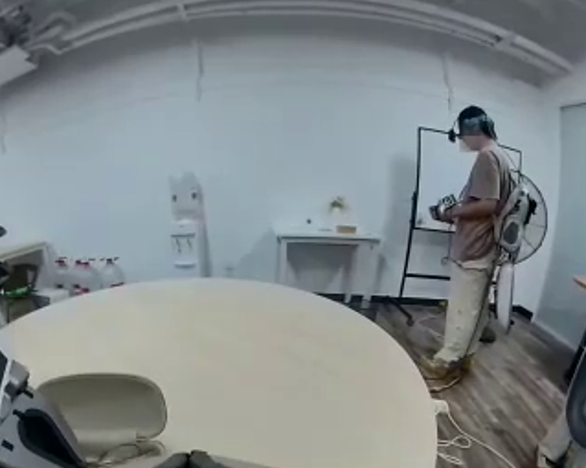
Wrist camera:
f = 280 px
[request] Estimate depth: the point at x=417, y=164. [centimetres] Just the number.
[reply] 264.4
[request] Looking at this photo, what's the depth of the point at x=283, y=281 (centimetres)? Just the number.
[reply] 239.1
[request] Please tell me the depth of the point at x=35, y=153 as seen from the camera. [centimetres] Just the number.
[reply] 237.4
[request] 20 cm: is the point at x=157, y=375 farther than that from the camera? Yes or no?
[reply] Yes
